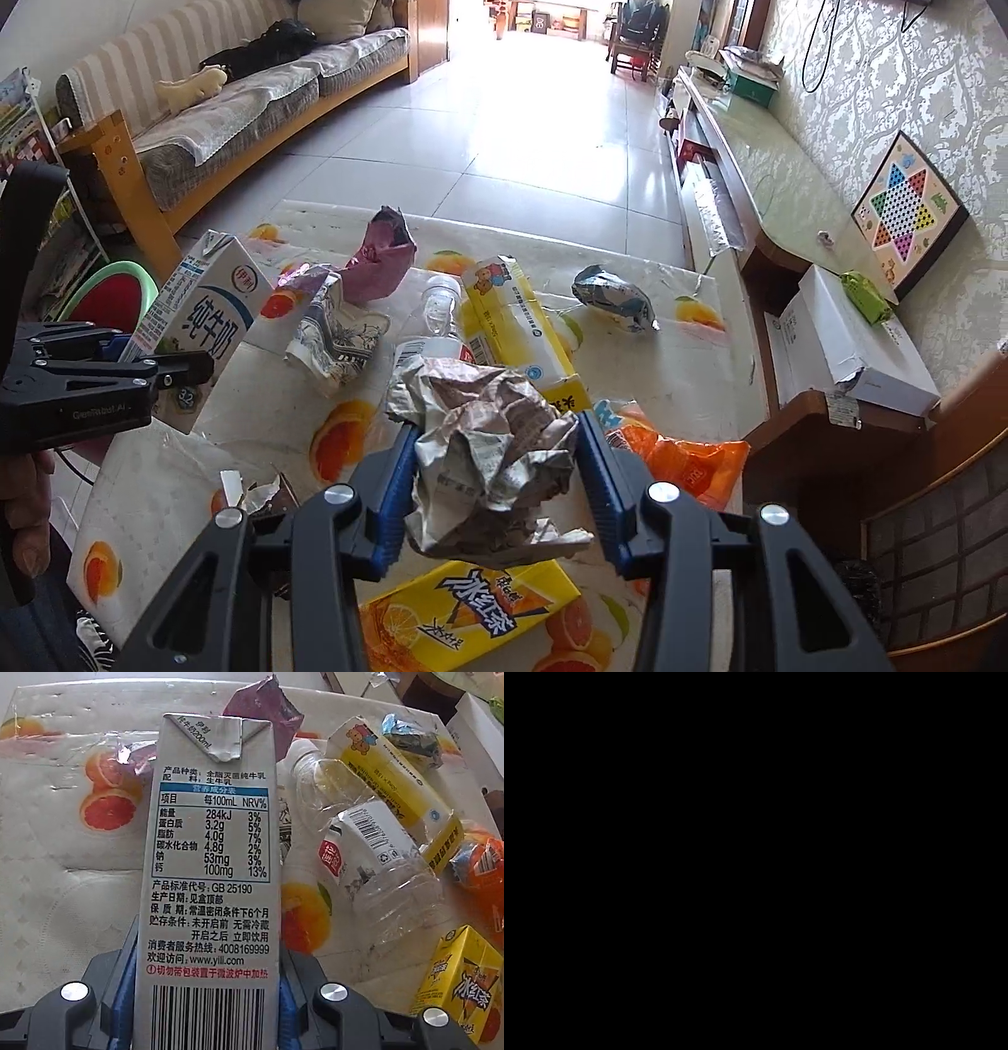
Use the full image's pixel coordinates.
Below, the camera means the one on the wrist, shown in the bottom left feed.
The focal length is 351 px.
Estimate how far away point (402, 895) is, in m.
0.195
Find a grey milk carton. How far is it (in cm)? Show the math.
Location: (209, 890)
Endpoints: (140, 896), (279, 903)
Span in pixels = sqrt((279 - 140)**2 + (903 - 896)**2) = 139 px
Actual span ~ 3.7 cm
Distance from the camera = focal length * actual span / span in pixels = 351 * 3.7 / 139 = 9.3 cm
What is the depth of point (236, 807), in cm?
9.9
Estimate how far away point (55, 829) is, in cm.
23.9
